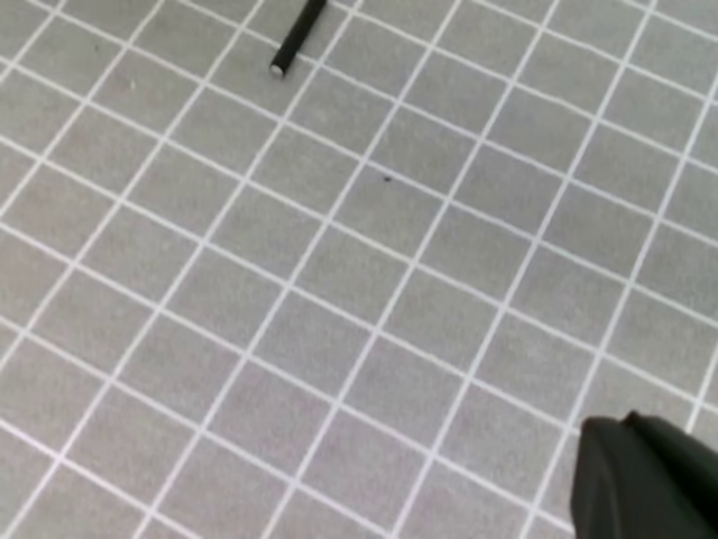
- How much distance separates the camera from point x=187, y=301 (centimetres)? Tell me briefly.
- From where the picture was taken, point x=187, y=301 is about 35.0 centimetres away.
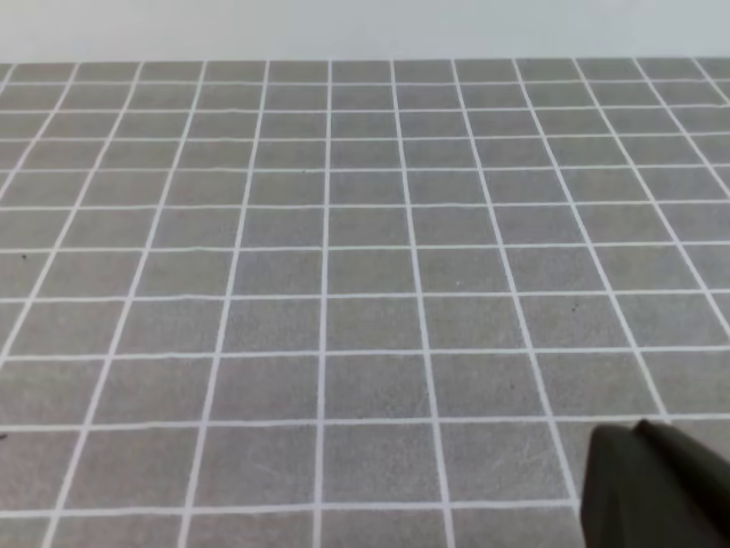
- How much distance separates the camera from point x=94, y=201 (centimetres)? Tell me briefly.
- From where the picture was taken, point x=94, y=201 is about 43.0 centimetres away.
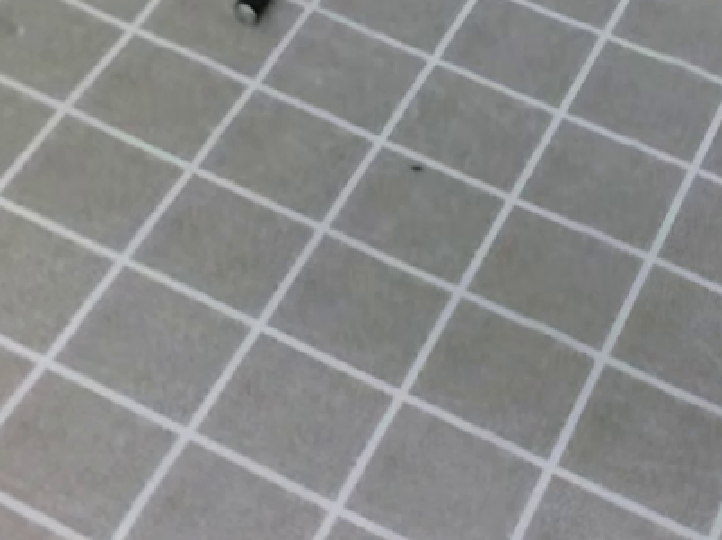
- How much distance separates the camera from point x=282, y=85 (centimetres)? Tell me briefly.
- From where the picture was taken, point x=282, y=85 is about 40.1 centimetres away.
